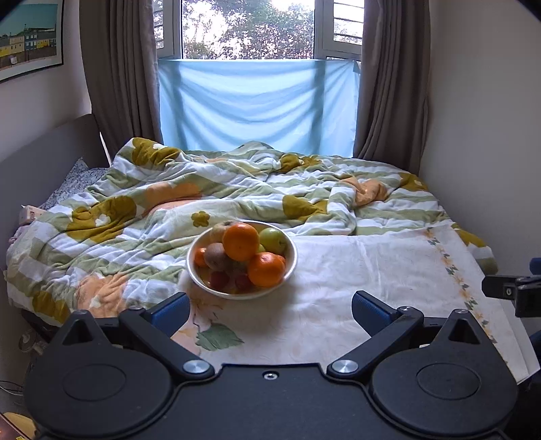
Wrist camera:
To reach the pale floral cloth located at (372, 280), the large orange located at (239, 241) would have to move horizontally in the image, toward the right.
Which way the pale floral cloth located at (372, 280) moves to reach the kiwi, left or right in the image: left.
Left/right direction to push the small tangerine to the pale floral cloth located at (372, 280): right.
In this photo, the way the white bowl located at (291, 260) must go, left or right, to reach the small tangerine is left.
To place the pale floral cloth located at (372, 280) at the green apple, the robot would have to move it horizontally to the left in the image.
